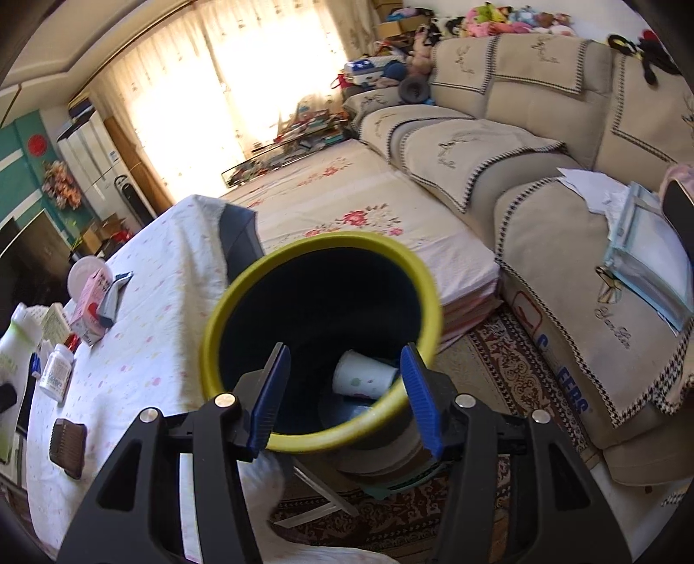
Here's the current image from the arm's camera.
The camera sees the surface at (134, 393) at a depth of 162 millimetres.
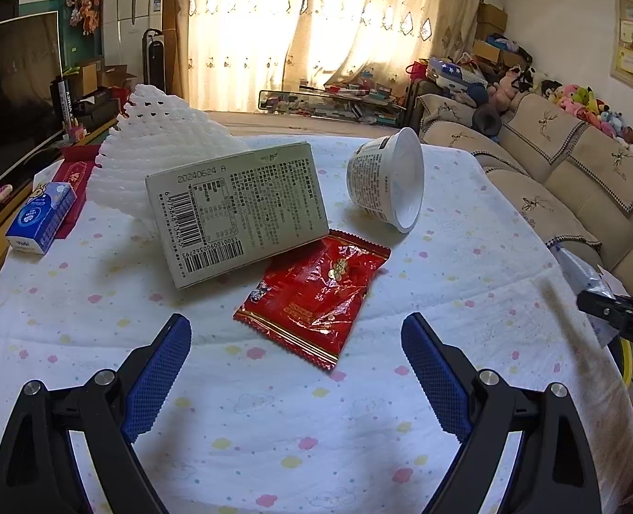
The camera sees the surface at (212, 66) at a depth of 2032 millimetres.
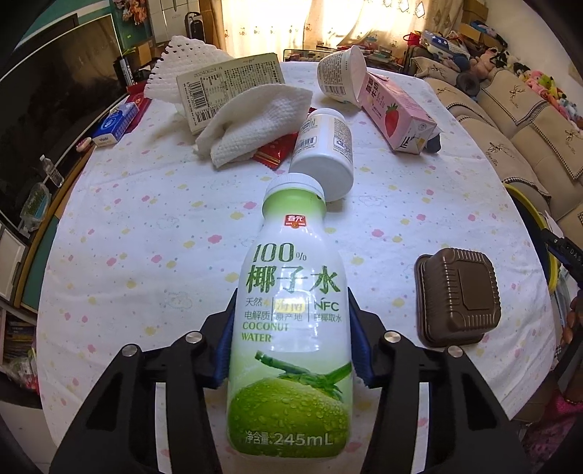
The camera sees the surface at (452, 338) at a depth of 102 millimetres.
